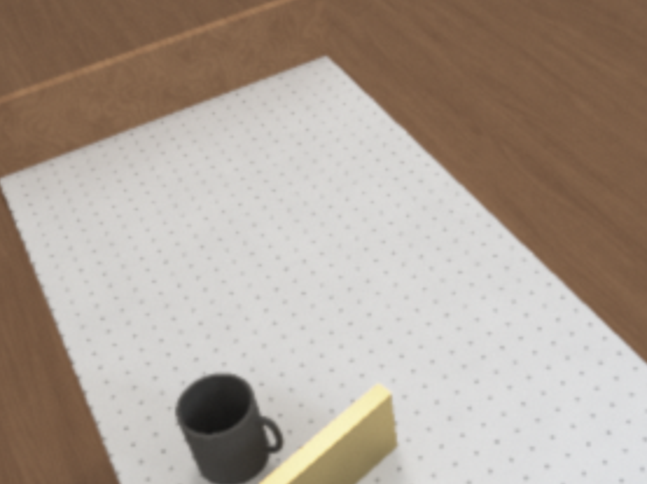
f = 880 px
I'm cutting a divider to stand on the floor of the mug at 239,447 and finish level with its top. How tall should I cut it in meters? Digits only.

0.101

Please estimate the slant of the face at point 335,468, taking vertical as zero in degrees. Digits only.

0

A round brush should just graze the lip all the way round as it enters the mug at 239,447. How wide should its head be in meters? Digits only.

0.085

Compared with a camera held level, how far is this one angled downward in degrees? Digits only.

42

